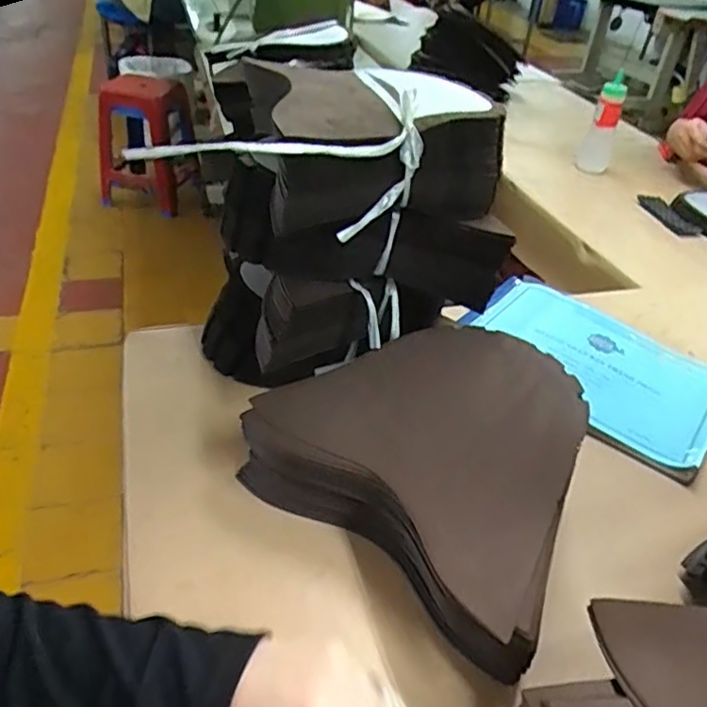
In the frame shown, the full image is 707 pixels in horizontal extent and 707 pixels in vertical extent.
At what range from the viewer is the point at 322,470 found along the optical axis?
0.502m

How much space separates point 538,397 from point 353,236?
200mm

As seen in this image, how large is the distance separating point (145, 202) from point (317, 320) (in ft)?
6.154

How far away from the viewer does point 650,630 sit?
347mm

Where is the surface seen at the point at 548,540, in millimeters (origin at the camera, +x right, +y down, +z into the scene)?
(137, 131, 443)

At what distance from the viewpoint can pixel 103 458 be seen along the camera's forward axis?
4.780 ft

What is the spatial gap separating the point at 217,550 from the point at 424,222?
1.052 ft

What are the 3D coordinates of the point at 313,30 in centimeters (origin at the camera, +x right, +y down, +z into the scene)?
(-6.2, -49.6, 96.9)

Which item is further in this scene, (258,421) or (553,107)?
(553,107)

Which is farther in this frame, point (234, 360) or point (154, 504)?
point (234, 360)

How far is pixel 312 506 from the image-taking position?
1.721ft

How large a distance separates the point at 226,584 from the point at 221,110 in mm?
751

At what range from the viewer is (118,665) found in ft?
1.116

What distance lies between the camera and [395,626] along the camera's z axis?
1.492 feet

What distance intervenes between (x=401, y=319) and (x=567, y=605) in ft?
0.885

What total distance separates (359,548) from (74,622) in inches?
8.56

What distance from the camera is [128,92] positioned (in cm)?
198.7

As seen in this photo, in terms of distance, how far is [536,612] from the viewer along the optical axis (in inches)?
16.00

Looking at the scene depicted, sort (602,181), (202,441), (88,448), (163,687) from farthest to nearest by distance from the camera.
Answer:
(88,448)
(602,181)
(202,441)
(163,687)

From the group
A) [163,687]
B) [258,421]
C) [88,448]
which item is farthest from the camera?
[88,448]

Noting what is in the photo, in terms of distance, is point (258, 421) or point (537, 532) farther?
point (258, 421)

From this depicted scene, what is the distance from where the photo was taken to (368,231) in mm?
511

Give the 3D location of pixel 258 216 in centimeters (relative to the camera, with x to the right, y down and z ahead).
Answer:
(-8.7, -12.7, 58.2)
